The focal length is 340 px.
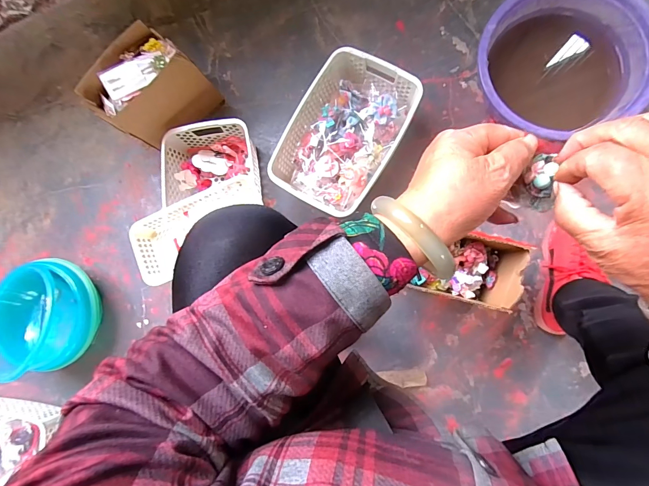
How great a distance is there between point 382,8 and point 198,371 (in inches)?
33.46

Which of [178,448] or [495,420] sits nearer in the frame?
[178,448]

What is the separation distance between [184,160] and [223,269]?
1.881ft

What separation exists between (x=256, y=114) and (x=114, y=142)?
35.9cm

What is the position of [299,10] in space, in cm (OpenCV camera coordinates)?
(-5.9, -53.5, 78.4)

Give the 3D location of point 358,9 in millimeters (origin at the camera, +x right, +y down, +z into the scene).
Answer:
(77, -531, 778)

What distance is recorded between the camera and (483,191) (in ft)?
0.721

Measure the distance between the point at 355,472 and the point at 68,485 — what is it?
0.144 meters

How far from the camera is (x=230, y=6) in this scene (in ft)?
2.653

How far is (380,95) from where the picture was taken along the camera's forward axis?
69.3 cm

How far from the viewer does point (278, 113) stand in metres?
0.785

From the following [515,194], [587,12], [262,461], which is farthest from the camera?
[587,12]

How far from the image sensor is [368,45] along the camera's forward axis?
2.493 feet

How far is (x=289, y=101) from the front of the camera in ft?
2.556

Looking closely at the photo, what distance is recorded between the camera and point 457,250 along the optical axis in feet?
2.072

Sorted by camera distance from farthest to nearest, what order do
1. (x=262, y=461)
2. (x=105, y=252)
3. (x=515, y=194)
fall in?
(x=105, y=252), (x=515, y=194), (x=262, y=461)

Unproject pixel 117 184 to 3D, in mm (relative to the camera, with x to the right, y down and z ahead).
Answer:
(-504, -142, 819)

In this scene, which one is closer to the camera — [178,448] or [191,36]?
[178,448]

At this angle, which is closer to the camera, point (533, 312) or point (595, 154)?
point (595, 154)

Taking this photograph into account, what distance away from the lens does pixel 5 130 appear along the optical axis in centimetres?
84.7

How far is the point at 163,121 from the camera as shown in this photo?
27.83 inches

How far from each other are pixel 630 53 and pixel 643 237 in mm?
679

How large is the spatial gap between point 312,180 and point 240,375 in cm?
51.8
